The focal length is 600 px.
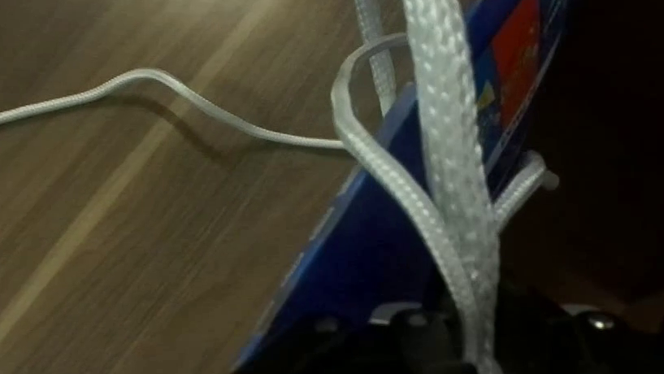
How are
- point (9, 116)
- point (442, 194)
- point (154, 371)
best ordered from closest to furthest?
1. point (442, 194)
2. point (154, 371)
3. point (9, 116)

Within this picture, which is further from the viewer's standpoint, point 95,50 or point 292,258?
point 95,50

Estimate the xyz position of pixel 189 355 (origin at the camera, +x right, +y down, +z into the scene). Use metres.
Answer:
(-0.085, 0.102, 0.359)

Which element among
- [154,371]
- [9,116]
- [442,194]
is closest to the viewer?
[442,194]

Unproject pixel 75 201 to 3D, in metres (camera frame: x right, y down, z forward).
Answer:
(-0.159, 0.009, 0.380)

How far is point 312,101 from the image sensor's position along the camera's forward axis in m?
0.392

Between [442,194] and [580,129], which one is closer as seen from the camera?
[442,194]

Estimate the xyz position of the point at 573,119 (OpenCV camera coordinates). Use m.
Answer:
(0.156, -0.043, 0.381)

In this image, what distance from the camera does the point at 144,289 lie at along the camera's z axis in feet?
1.206

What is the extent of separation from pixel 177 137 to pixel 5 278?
13.3 centimetres

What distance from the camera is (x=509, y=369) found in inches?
3.93

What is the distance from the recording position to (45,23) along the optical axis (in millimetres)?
404

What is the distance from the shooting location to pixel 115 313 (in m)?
0.365

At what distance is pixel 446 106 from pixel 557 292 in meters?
0.270

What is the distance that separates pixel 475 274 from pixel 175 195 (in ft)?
0.907

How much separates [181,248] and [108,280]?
4.8 centimetres

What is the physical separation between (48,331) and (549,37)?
1.056ft

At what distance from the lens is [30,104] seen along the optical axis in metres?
0.391

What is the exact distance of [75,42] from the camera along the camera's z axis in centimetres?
40.1

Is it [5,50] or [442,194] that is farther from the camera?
[5,50]

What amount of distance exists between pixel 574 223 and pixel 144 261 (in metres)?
0.269

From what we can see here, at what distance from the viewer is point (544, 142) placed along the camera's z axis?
0.380 metres

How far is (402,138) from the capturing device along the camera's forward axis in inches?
5.97
